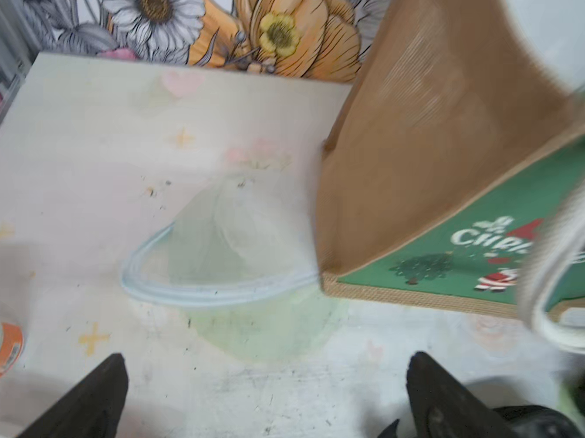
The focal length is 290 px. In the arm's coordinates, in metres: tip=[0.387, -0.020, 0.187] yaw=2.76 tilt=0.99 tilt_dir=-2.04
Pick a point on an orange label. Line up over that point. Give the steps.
Orange label: at (14, 339)
Where the gripper would land: (244, 377)
Gap right in the picture ≈ -0.176 m
Gap up in the picture ≈ 0.023 m
Picture right, in the arm's axes = (cos(yaw), sin(yaw)) = (cos(2.76), sin(2.76)) = (-0.928, 0.372)
Picture up, in the arm's axes = (-sin(yaw), cos(yaw)) = (-0.372, -0.928)
Move = gap right × picture right + gap up × picture up = -0.176 × (-0.928, 0.372) + 0.023 × (-0.372, -0.928) = (0.155, -0.087) m
New position = tip + move = (0.387, -0.020) + (0.155, -0.087) = (0.542, -0.107) m
Length of the move = √(0.155² + (-0.087)²) = 0.178 m
Lined up before moving (within 0.02 m)? 0.178 ≥ 0.02, so no
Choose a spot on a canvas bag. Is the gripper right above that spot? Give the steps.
Canvas bag: at (447, 176)
Where the gripper would land: (244, 377)
Gap right in the picture ≈ 0.086 m
Gap up in the picture ≈ 0.079 m
Picture right, in the arm's axes = (cos(yaw), sin(yaw)) = (cos(2.76), sin(2.76)) = (-0.928, 0.372)
Picture up, in the arm's axes = (-sin(yaw), cos(yaw)) = (-0.372, -0.928)
Move = gap right × picture right + gap up × picture up = 0.086 × (-0.928, 0.372) + 0.079 × (-0.372, -0.928) = (-0.109, -0.041) m
New position = tip + move = (0.387, -0.020) + (-0.109, -0.041) = (0.278, -0.061) m
Length of the move = √((-0.109)² + (-0.041)²) = 0.116 m
Lined up (within 0.02 m)? 0.116 ≥ 0.02, so no
